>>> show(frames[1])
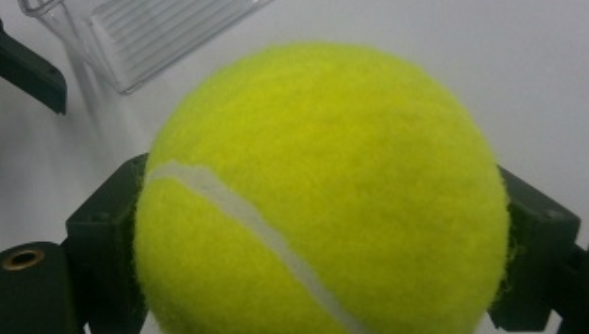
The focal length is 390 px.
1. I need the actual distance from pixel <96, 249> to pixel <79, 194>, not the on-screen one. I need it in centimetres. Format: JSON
{"answer_cm": 18.0}
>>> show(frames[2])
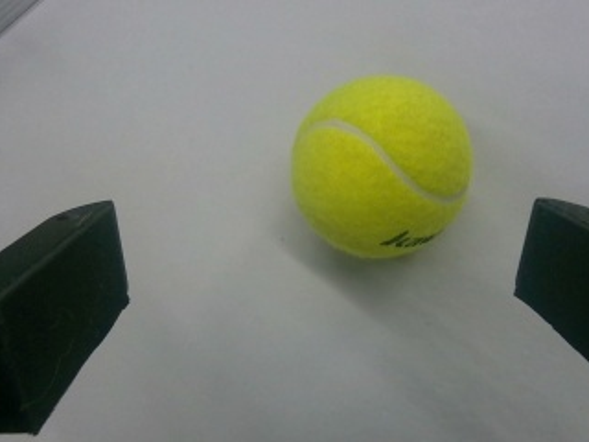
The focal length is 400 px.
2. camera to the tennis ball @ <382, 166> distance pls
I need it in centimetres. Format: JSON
{"answer_cm": 12.2}
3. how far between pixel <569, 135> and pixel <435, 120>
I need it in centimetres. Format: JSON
{"answer_cm": 8.7}
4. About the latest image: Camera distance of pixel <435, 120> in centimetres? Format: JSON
{"answer_cm": 12.5}
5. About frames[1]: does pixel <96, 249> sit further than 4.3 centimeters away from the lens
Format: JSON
{"answer": true}
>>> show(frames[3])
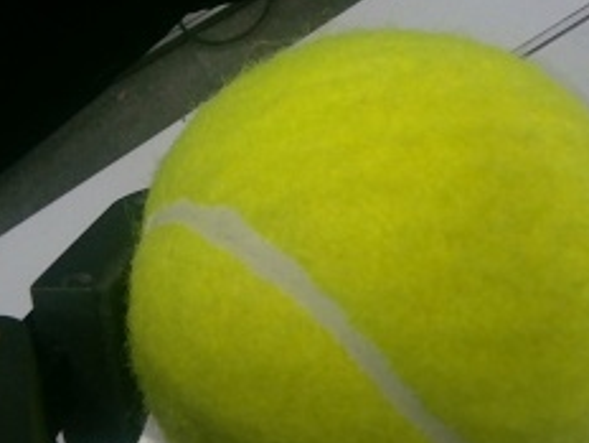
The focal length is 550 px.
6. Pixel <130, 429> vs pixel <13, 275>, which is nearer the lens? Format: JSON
{"answer": "pixel <130, 429>"}
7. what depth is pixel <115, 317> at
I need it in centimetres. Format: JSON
{"answer_cm": 7.6}
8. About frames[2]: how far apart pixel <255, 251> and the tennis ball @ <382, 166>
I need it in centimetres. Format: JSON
{"answer_cm": 8.3}
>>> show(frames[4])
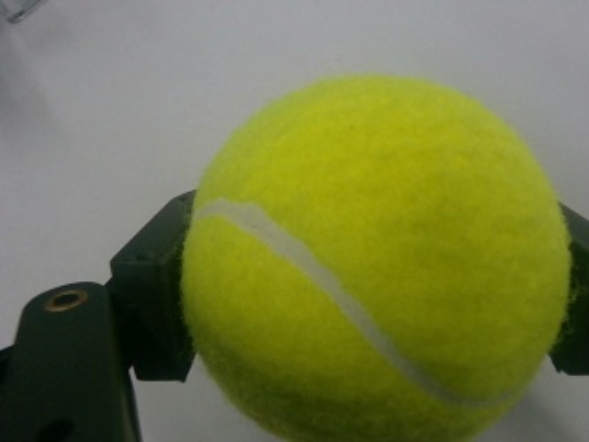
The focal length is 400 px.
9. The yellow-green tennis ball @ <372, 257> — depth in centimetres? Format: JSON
{"answer_cm": 5.3}
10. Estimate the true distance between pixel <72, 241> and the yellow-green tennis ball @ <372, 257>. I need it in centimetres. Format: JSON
{"answer_cm": 17.5}
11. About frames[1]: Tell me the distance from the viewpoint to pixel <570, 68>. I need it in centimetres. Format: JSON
{"answer_cm": 18.9}
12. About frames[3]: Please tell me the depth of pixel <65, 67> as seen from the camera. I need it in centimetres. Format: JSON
{"answer_cm": 122.7}
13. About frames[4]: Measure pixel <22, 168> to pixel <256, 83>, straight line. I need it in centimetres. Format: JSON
{"answer_cm": 13.0}
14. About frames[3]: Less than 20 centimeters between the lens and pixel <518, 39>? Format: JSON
{"answer": false}
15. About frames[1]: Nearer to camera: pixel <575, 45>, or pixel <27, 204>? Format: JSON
{"answer": "pixel <575, 45>"}
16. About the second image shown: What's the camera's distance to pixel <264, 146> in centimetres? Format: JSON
{"answer_cm": 20.9}
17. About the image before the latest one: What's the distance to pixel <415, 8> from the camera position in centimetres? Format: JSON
{"answer_cm": 28.6}
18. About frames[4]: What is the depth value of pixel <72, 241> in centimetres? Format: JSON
{"answer_cm": 18.9}
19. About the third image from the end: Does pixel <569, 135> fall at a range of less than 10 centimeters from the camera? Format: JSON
{"answer": false}
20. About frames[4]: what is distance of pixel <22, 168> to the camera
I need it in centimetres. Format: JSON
{"answer_cm": 21.7}
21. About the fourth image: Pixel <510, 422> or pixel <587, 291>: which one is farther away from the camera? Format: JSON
{"answer": "pixel <510, 422>"}
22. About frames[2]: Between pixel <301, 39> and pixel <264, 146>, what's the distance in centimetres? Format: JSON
{"answer_cm": 7.6}
